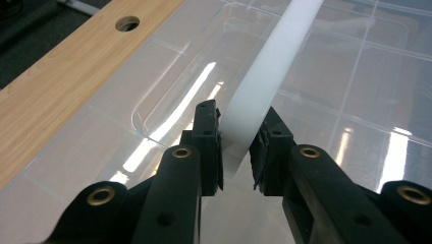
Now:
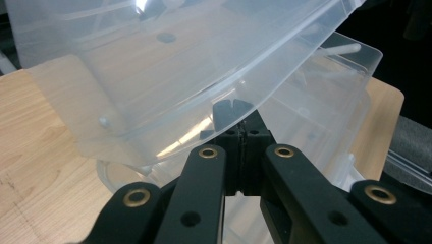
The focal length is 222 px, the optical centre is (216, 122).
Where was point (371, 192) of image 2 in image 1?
on the gripper
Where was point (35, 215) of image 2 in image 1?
out of view
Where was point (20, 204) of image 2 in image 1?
out of view
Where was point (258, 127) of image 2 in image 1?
on the gripper
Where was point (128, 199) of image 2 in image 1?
on the gripper
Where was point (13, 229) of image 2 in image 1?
out of view
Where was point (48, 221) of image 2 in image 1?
out of view
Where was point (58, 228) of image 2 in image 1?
out of view
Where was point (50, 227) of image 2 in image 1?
out of view
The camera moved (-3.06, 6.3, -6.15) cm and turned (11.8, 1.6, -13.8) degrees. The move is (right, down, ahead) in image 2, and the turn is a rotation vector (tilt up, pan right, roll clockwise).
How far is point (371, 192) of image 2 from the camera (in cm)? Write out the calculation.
Same point in image 1: it moves with the camera, so can't triangulate
Estimated depth ≈ 6.0 cm
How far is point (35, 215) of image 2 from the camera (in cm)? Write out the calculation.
Same point in image 1: out of view, so can't triangulate
Estimated depth ≈ 25.5 cm
